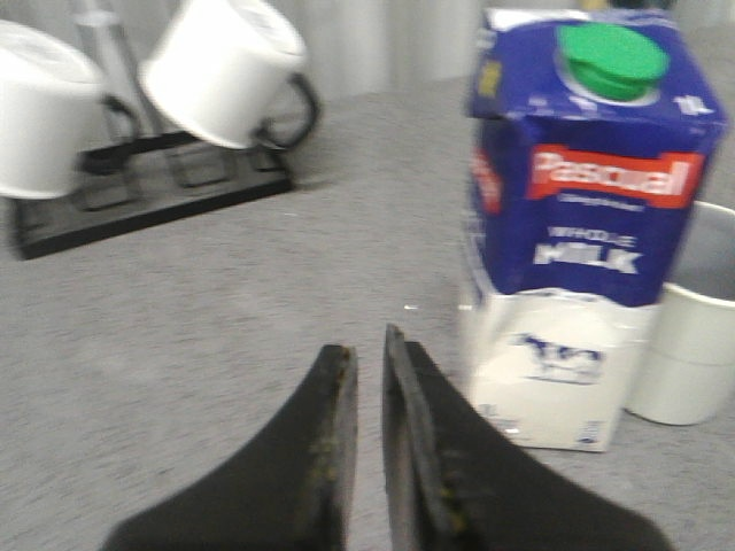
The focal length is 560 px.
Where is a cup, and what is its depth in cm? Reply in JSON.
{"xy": [223, 57], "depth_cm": 37.9}
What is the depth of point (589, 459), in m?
0.298
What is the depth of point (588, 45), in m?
0.195
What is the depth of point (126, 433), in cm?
31.3
